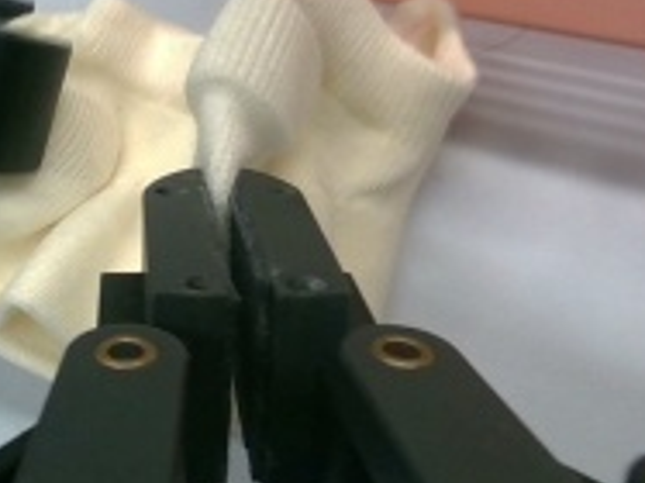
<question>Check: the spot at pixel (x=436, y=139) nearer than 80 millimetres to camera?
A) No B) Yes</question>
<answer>A) No</answer>
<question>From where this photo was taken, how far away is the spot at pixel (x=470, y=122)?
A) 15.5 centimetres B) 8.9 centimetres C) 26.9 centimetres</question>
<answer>A) 15.5 centimetres</answer>
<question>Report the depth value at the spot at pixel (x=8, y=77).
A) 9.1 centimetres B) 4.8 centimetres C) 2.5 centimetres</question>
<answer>A) 9.1 centimetres</answer>
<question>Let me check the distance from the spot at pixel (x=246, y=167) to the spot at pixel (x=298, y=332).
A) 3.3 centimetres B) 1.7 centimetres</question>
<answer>A) 3.3 centimetres</answer>
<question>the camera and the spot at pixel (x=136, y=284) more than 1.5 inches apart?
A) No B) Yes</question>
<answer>B) Yes</answer>
